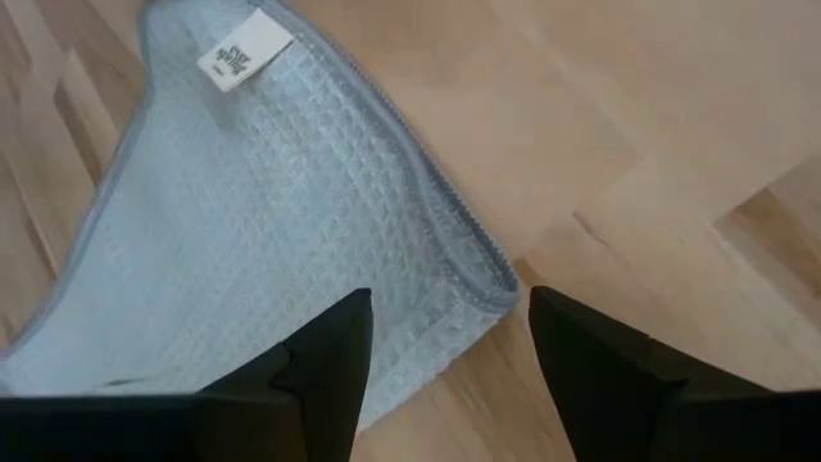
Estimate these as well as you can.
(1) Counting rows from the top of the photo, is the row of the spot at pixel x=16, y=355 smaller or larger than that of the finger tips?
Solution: Larger.
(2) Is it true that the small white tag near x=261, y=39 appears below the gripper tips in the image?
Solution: No.
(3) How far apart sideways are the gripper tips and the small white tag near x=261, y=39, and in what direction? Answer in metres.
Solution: Left 0.071 metres.
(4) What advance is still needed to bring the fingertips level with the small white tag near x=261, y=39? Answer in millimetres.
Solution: 84 millimetres.
